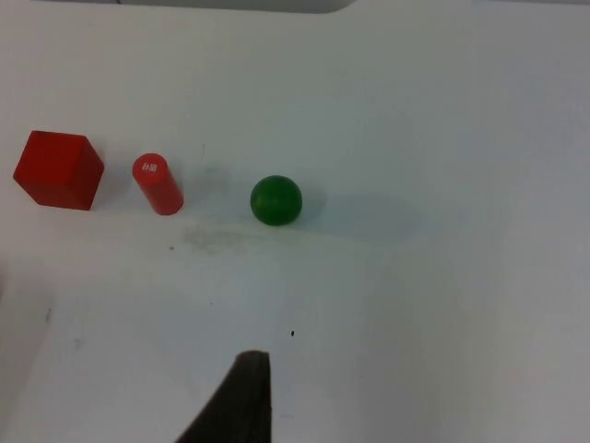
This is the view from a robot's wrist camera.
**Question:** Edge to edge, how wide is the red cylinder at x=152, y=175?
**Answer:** I'd say 2.6cm.

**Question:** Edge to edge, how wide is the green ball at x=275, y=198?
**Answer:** I'd say 4.3cm.

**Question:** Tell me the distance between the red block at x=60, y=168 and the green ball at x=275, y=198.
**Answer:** Straight line: 18.0cm.

